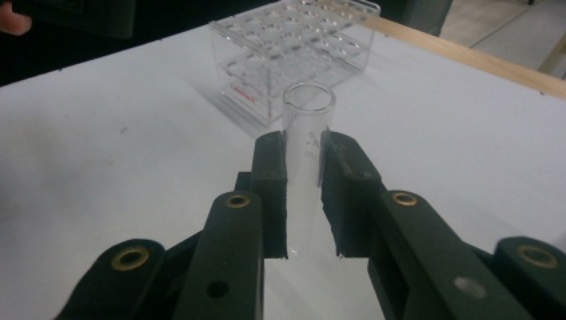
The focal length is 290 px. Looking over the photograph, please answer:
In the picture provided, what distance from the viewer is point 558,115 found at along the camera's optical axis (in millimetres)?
293

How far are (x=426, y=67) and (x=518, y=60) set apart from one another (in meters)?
1.989

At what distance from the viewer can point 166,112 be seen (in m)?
0.285

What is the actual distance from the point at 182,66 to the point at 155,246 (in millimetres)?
326

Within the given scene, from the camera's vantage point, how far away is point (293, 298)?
0.170 metres

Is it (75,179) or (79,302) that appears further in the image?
(75,179)

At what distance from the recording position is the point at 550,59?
1199mm

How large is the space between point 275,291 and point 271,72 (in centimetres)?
16.3

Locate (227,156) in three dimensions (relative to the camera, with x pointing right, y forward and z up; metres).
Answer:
(-0.046, 0.247, 0.004)

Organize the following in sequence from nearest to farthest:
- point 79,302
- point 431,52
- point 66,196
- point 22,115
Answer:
point 79,302
point 66,196
point 22,115
point 431,52

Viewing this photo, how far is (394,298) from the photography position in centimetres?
7.0

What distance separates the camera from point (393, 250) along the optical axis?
6.6 centimetres

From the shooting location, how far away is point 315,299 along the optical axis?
0.558ft

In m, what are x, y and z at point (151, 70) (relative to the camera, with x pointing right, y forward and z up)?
(-0.153, 0.338, 0.107)

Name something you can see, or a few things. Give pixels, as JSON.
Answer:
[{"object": "acrylic rack", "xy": [294, 50]}]

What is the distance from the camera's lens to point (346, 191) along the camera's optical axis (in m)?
0.079

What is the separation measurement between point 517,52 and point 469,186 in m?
2.247

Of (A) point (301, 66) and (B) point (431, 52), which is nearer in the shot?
(A) point (301, 66)
